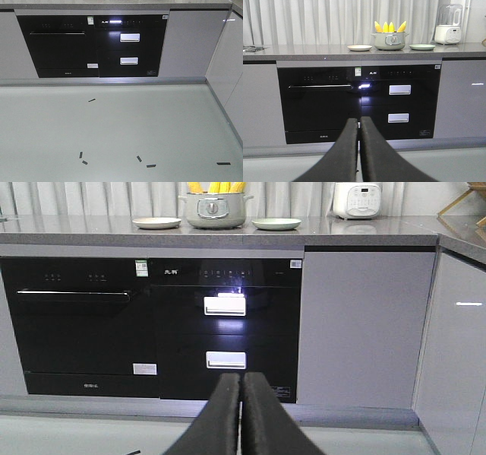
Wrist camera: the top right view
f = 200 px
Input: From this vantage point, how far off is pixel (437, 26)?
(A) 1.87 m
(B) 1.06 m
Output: A
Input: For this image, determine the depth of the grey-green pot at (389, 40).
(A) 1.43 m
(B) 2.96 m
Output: A
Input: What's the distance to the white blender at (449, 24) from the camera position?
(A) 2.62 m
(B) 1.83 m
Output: B
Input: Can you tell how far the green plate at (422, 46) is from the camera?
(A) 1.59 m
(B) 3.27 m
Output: A
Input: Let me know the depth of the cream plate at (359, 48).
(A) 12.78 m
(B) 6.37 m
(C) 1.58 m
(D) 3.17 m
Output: C
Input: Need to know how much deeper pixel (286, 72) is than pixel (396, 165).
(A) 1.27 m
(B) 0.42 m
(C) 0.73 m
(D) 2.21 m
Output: A
